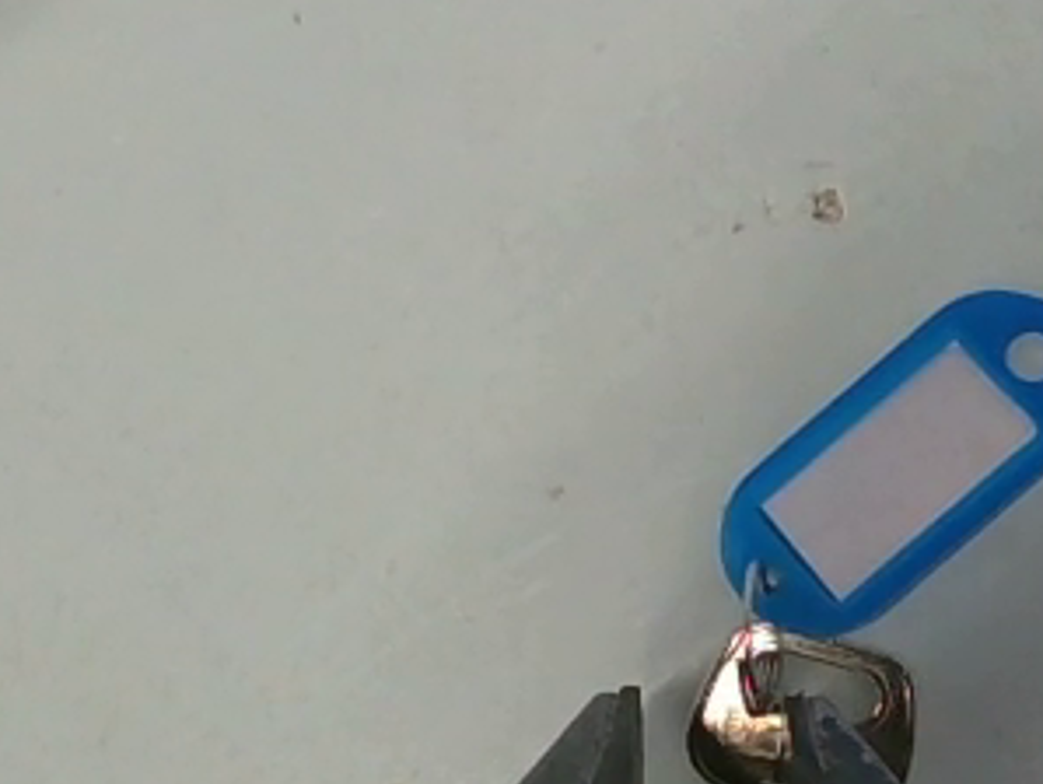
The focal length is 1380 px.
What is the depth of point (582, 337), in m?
0.17
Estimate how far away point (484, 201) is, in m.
0.17
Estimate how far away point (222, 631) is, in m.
0.17
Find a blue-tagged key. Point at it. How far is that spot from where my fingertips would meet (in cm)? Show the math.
Where the fingertips would meet: pixel (708, 727), depth ≈ 14.9 cm
Blue-tagged key: pixel (978, 404), depth ≈ 15.7 cm
Forward = object depth - fingertip depth = 15.7 - 14.9 = 0.8 cm
Right of the fingertips ≈ 3.1 cm
Down from the fingertips ≈ -3.6 cm
Straight-line distance = √(forward² + right² + down²) = √(0.8² + 3.1² + (-3.6)²) = 4.8 cm
